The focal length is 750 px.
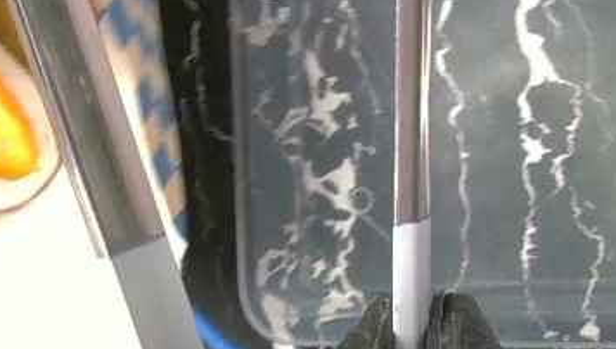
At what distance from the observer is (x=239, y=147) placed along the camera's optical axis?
35.9cm

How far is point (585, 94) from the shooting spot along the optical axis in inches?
10.07

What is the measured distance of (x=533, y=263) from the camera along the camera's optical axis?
0.867 feet

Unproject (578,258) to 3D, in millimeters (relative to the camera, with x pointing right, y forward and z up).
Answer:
(96, 254, -30)

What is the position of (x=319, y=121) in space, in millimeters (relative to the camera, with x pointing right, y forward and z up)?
(6, 330, 22)

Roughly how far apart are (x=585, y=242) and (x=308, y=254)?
0.124 metres

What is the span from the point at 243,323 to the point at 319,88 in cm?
11.3

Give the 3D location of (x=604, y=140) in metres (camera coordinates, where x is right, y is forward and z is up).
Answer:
(0.104, 0.250, 0.012)

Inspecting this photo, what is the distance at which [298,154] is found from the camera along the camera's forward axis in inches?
13.25

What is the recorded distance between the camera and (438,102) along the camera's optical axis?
0.294m

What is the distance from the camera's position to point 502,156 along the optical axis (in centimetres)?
27.5

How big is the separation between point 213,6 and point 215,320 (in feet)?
0.486

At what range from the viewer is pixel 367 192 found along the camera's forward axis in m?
0.312

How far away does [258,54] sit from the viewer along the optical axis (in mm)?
354

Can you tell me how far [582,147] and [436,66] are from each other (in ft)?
0.227

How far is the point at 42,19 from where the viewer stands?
0.435 feet
